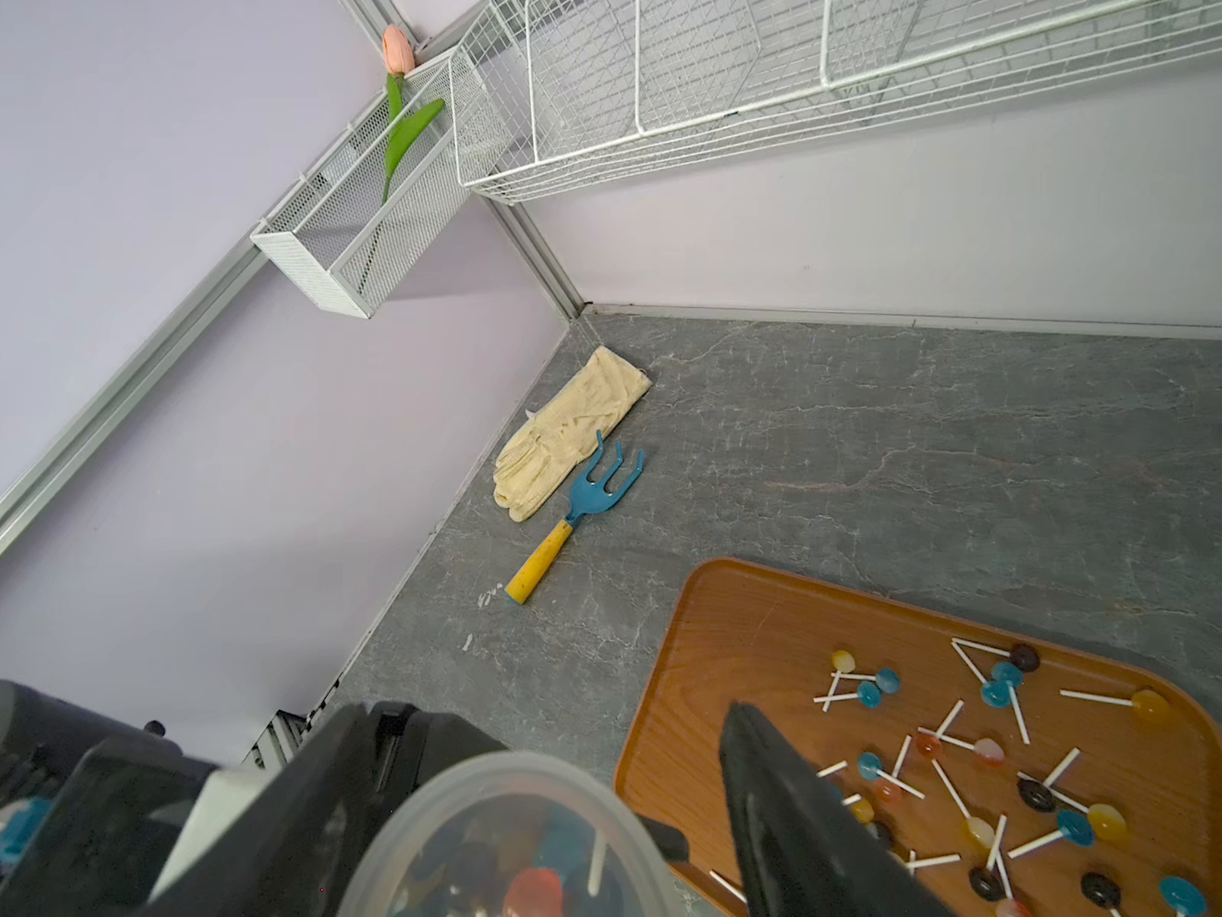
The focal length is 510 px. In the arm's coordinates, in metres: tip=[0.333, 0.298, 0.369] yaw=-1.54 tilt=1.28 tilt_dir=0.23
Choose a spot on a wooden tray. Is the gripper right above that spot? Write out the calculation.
Wooden tray: at (742, 634)
Where the gripper would land: (574, 754)
Offset right in the picture ≈ -0.030 m, after correcting for the viewing angle (in raw pixels, the point is right of the landing spot)
Offset up in the picture ≈ 0.162 m
Picture right, in the arm's axes = (cos(yaw), sin(yaw)) = (cos(-1.54), sin(-1.54)) = (0.031, -1.000)
Picture up, in the arm's axes = (-sin(yaw), cos(yaw)) = (1.000, 0.031)
Move = offset right · picture right + offset up · picture up = -0.030 · (0.031, -1.000) + 0.162 · (1.000, 0.031) = (0.161, 0.035) m
Target = tip + move = (0.333, 0.298) + (0.161, 0.035) = (0.494, 0.333) m
Length of the move = √(0.161² + 0.035²) = 0.165 m
Lined up (within 0.02 m)? 0.165 ≥ 0.02, so no
